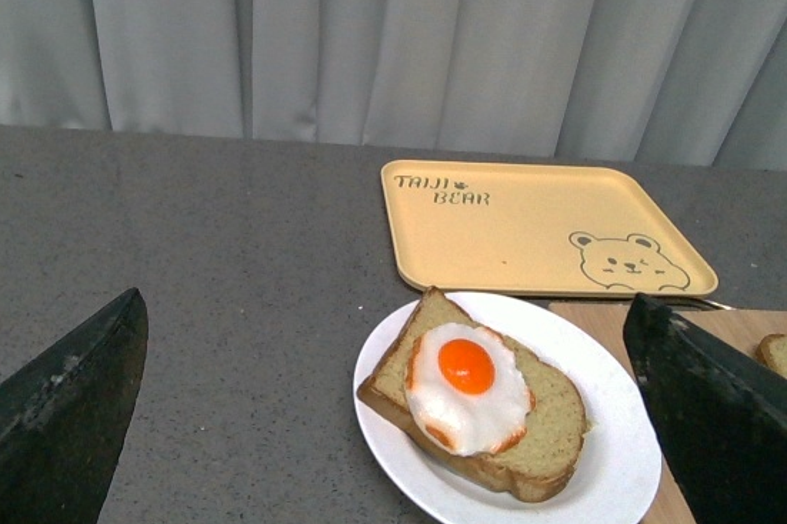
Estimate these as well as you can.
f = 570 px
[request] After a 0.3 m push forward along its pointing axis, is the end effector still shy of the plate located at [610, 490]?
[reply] no
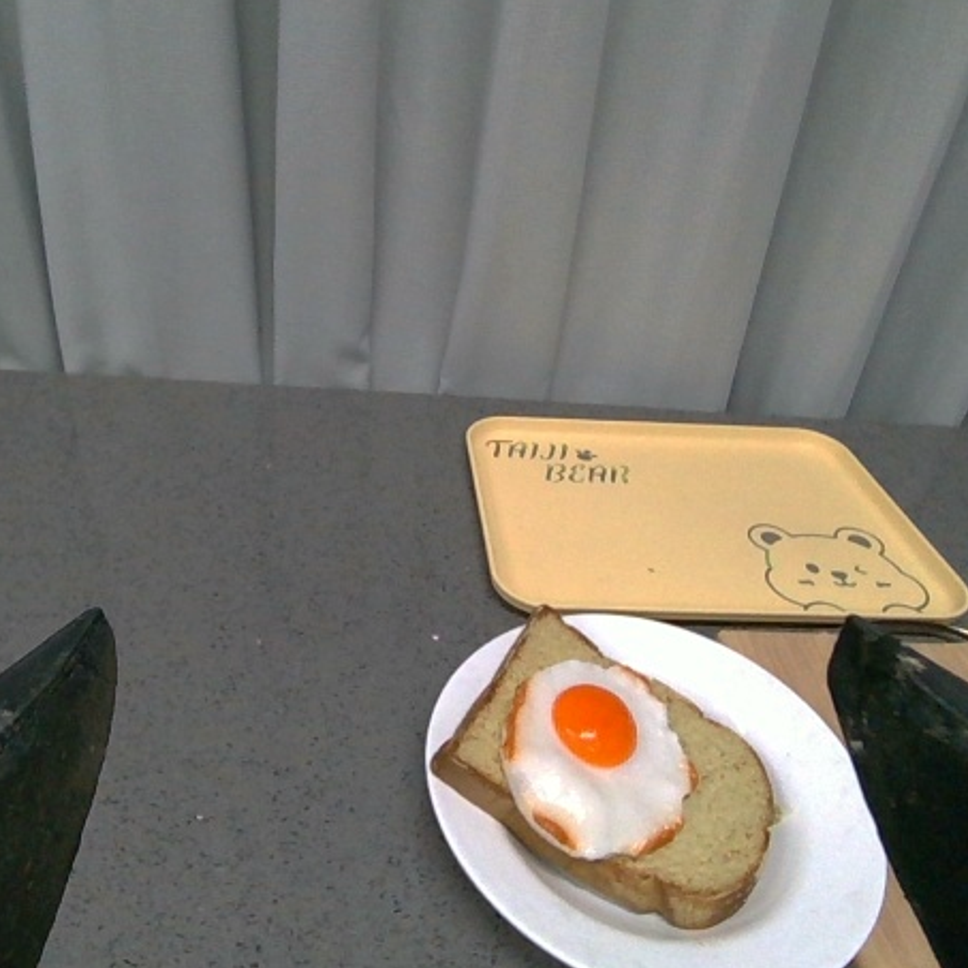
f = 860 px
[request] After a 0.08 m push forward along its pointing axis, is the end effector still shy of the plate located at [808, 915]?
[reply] yes
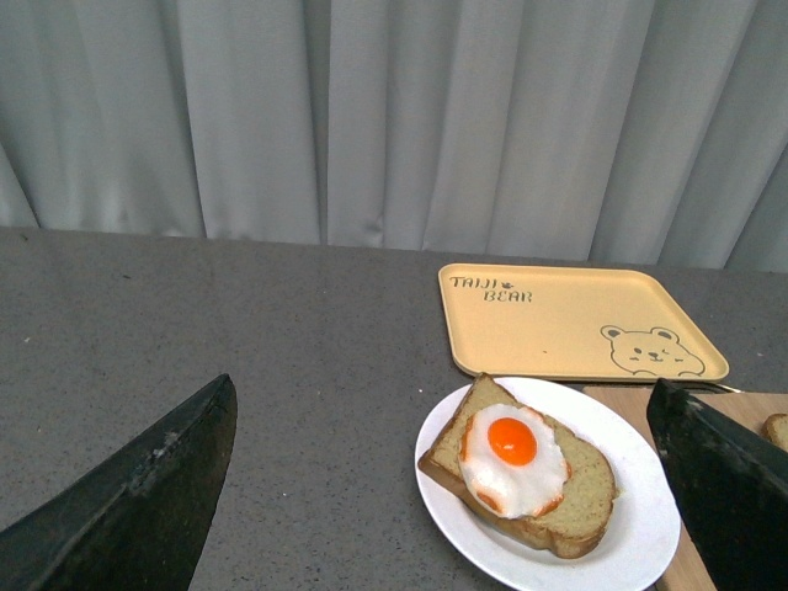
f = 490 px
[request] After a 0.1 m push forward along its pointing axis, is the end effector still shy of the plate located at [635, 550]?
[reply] yes
